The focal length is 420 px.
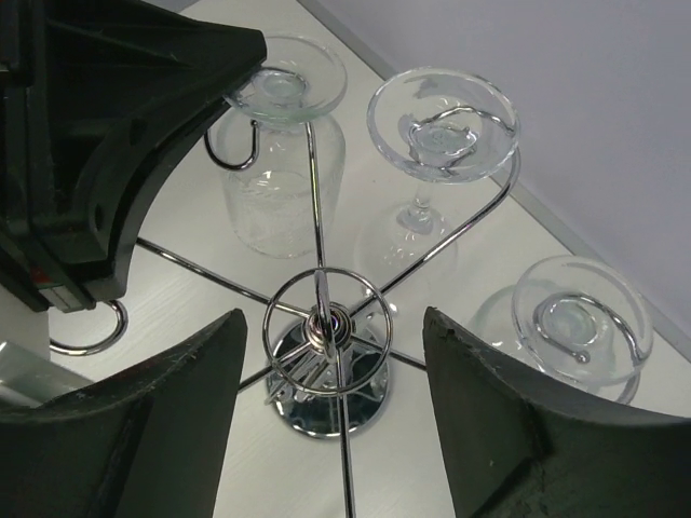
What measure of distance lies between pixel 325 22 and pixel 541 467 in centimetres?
71.2

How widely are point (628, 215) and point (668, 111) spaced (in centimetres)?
13.6

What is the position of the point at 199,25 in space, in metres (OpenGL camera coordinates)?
(-0.057, 0.093, -0.165)

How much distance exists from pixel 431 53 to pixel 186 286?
434mm

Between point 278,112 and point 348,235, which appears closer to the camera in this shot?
point 278,112

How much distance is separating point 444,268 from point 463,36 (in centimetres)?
27.6

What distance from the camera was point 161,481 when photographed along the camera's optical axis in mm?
79

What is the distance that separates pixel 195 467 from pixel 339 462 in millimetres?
401

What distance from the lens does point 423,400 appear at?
482 millimetres

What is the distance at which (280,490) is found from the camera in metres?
0.45

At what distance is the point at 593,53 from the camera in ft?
1.28

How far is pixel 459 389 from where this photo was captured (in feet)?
0.34

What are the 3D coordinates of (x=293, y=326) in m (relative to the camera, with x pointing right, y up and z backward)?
(-0.062, -0.076, -0.504)

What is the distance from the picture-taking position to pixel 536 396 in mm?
76

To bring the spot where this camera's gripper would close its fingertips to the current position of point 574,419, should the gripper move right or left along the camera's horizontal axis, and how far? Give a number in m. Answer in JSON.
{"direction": "right", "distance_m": 0.036}

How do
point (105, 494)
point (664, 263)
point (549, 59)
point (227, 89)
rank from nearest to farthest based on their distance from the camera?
1. point (105, 494)
2. point (227, 89)
3. point (549, 59)
4. point (664, 263)

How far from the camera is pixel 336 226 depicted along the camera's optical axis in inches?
21.45

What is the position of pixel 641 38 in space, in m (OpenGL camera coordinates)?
(0.249, 0.189, -0.352)

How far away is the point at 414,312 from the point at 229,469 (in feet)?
0.89

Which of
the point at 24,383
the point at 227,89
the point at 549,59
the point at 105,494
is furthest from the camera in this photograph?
the point at 549,59

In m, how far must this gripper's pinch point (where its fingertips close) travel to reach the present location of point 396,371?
0.36

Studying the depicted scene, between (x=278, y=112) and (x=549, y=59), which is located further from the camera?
(x=549, y=59)

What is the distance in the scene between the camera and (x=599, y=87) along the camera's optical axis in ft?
1.33

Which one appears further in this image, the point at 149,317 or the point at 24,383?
the point at 149,317

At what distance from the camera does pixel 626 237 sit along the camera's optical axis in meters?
0.50

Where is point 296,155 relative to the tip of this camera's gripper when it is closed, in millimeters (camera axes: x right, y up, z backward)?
(-21, 73, -61)

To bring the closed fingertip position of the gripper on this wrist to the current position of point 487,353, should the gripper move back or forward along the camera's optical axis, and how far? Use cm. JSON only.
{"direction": "back", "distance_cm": 4.7}
